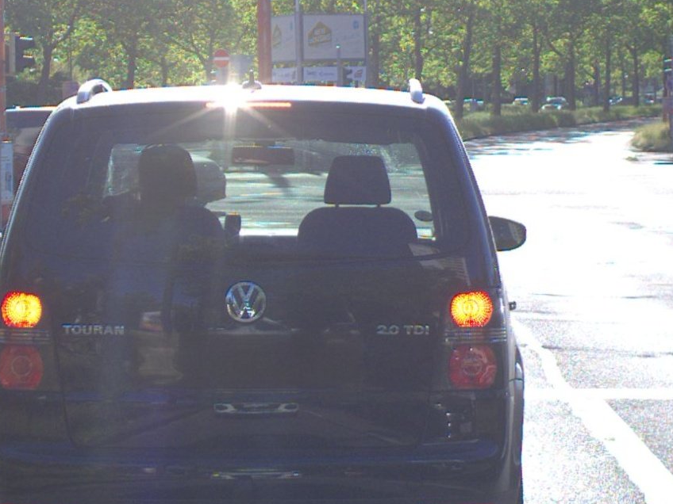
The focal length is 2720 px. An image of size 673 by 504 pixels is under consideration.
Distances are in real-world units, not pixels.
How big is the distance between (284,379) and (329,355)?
0.50 ft

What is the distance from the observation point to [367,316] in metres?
7.99

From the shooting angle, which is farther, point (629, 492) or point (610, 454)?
point (610, 454)

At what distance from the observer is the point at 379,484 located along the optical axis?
26.1 feet

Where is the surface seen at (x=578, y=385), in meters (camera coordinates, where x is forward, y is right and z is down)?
(15.64, 1.39, 0.76)

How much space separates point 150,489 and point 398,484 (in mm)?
734

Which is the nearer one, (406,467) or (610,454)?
(406,467)

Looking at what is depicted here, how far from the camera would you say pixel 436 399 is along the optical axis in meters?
7.97

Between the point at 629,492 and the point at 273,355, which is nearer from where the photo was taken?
the point at 273,355

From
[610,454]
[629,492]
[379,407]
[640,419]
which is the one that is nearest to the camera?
[379,407]

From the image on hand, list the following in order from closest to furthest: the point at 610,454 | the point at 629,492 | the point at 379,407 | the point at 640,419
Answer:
1. the point at 379,407
2. the point at 629,492
3. the point at 610,454
4. the point at 640,419

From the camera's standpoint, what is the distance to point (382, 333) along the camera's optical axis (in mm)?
8049

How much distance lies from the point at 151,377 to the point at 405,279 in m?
0.80

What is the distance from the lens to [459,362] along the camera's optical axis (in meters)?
8.10

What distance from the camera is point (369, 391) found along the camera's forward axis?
7.95m

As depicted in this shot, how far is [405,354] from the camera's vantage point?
8.01m

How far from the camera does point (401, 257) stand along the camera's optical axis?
317 inches

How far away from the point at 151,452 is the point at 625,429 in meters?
5.55

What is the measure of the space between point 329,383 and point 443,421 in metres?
0.35

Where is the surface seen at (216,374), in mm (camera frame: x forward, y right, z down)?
(8035, -355, 358)

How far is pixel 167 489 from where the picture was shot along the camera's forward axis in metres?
7.95

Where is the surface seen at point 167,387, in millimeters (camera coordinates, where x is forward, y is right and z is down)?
(7859, -489, 386)

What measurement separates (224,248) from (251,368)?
1.75m
